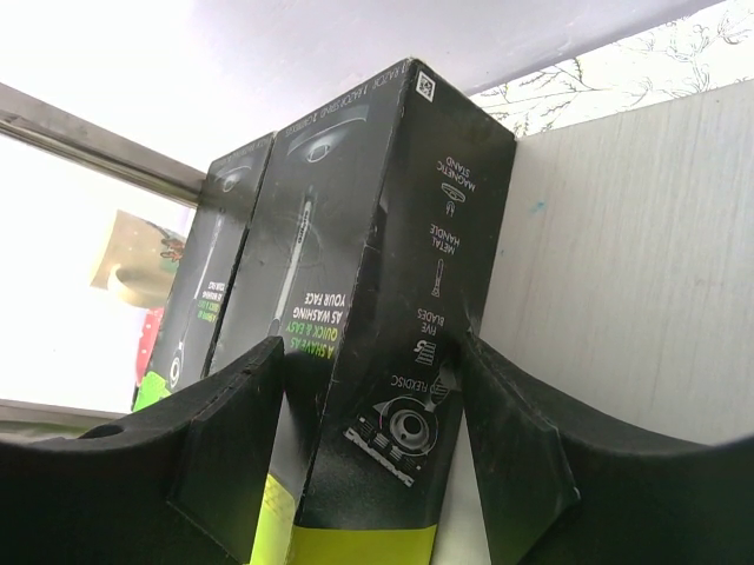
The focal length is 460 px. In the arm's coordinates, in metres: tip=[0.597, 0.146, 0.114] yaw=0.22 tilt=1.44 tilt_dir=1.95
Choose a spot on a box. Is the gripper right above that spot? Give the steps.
Box: at (368, 259)
Spot straight below the gripper: (373, 347)
Gap right in the image ≈ 0.022 m
Gap up in the image ≈ 0.015 m
Image right, in the arm's axes = (cos(yaw), sin(yaw)) = (cos(0.22), sin(0.22)) = (0.976, 0.218)
Image up, in the arm's axes = (-sin(yaw), cos(yaw)) = (-0.218, 0.976)
Move = gap right × image right + gap up × image up = 0.022 × (0.976, 0.218) + 0.015 × (-0.218, 0.976) = (0.018, 0.019) m
Goal = tip + move = (0.597, 0.146) + (0.018, 0.019) = (0.615, 0.165) m
Distance to move = √(0.018² + 0.019²) = 0.026 m
Lined up (within 0.02 m)? 0.026 ≥ 0.02, so no
